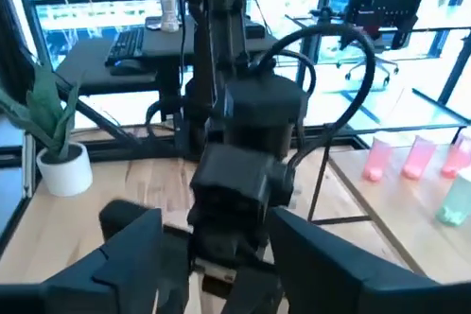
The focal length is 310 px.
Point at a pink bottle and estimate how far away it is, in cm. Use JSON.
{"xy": [424, 147], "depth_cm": 36.8}
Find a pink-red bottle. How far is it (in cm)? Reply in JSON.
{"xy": [463, 149], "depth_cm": 37.3}
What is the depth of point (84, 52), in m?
1.209
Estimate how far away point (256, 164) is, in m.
0.202
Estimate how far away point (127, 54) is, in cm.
105.2
